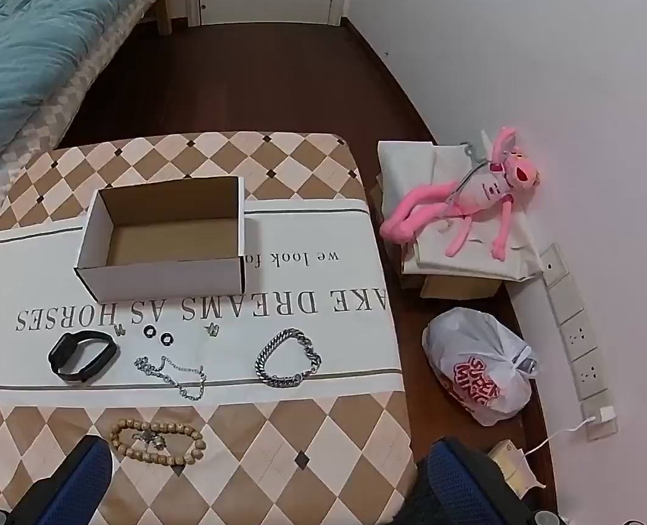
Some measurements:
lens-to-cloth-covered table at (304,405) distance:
36.0 cm
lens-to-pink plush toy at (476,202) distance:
89.4 cm
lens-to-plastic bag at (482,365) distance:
72.7 cm
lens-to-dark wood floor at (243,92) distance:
148.7 cm
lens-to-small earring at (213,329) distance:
38.9 cm
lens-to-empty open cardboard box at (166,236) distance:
45.0 cm
